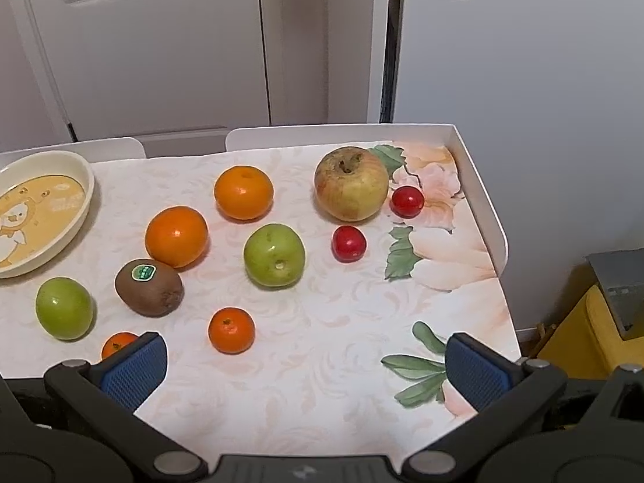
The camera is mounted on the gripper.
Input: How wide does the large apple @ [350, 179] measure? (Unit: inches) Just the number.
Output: 2.8
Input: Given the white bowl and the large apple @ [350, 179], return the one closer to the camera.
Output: large apple
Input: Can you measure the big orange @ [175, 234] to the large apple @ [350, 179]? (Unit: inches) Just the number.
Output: 6.6
